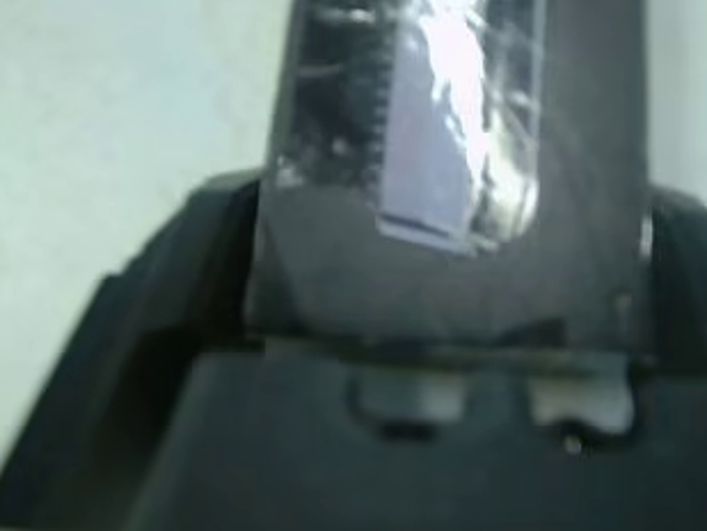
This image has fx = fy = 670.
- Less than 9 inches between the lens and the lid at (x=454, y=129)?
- yes
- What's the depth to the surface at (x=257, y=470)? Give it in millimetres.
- 51 millimetres
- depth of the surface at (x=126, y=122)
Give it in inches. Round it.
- 5 inches
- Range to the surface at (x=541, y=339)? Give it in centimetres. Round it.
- 9 centimetres
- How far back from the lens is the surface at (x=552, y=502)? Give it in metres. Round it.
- 0.05 metres
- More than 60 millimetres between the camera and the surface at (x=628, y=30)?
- yes
